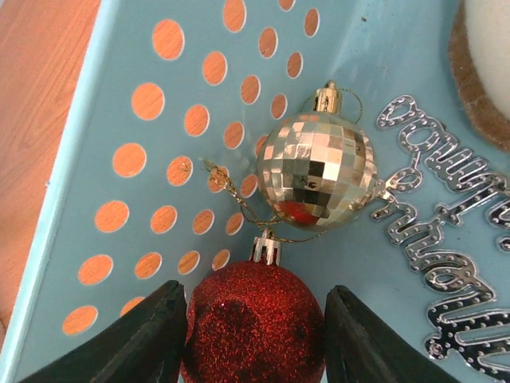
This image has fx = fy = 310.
<question>Which sideways direction, left or right, would not bring the gripper nearer to the script ornament at pixel (436, 238) as the camera sees it?
Options: right | left</question>
<answer>left</answer>
<question>Suppose the script ornament at pixel (436, 238) stays put and the glitter ball at pixel (253, 323) is blown away from it. Would the glitter ball at pixel (253, 323) drift to the right in the photo?
Options: no | yes</question>
<answer>no</answer>
